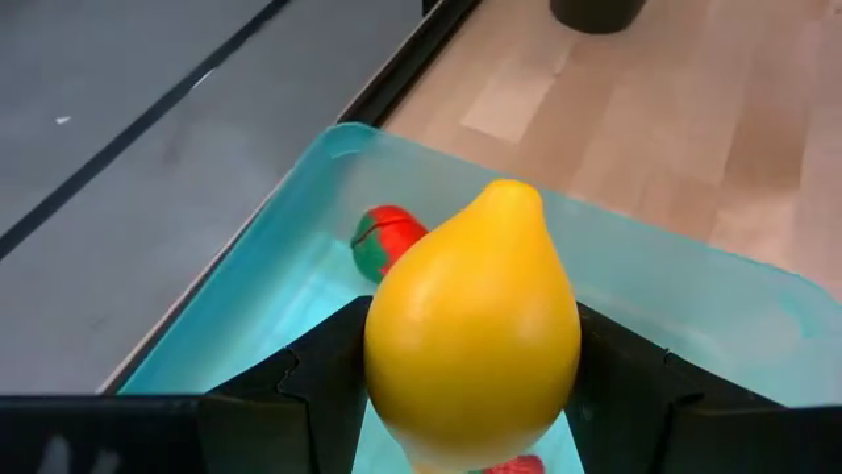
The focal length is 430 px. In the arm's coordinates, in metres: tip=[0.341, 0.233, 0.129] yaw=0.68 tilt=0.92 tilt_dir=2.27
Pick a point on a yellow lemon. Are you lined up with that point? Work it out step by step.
Yellow lemon: pixel (472, 328)
Going straight down, the gripper lands at: (464, 315)
Error right in the image ≈ 0.000 m
Error up in the image ≈ -0.016 m
Image right, in the arm's axes = (cos(yaw), sin(yaw)) = (cos(0.68), sin(0.68)) = (0.778, 0.629)
Image up, in the arm's axes = (-sin(yaw), cos(yaw)) = (-0.629, 0.778)
Move = error right * image right + error up * image up = 0.000 * (0.778, 0.629) + (-0.016) * (-0.629, 0.778) = (0.010, -0.012) m
Goal = tip + move = (0.341, 0.233) + (0.010, -0.012) = (0.351, 0.221) m
Length of the move = sqrt(0.010^2 + (-0.012)^2) = 0.016 m
Lined up (within 0.02 m)? 0.016 < 0.02, so yes
